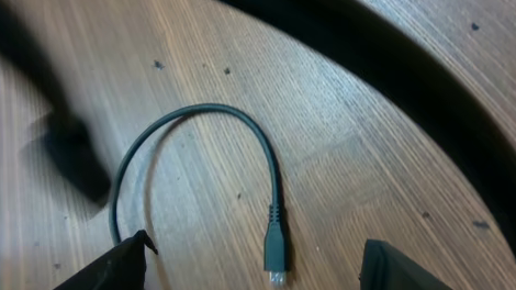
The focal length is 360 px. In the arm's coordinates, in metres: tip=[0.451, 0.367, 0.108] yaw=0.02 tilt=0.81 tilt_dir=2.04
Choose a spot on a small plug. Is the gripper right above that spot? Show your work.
Small plug: pixel (276, 236)
Going straight down, the gripper lands at: (345, 243)
Error right in the image ~ -0.040 m
Error up in the image ~ 0.003 m
Image right, in the arm's axes = (cos(yaw), sin(yaw)) = (cos(0.02), sin(0.02)) = (1.000, 0.020)
Image up, in the arm's axes = (-sin(yaw), cos(yaw)) = (-0.020, 1.000)
Move = error right * image right + error up * image up = -0.040 * (1.000, 0.020) + 0.003 * (-0.020, 1.000) = (-0.040, 0.002) m
Target = tip + move = (0.451, 0.367) + (-0.040, 0.002) = (0.411, 0.369) m
Distance to move = sqrt((-0.040)**2 + 0.002**2) = 0.040 m
Lined up (within 0.02 m)? 0.040 >= 0.02, so no
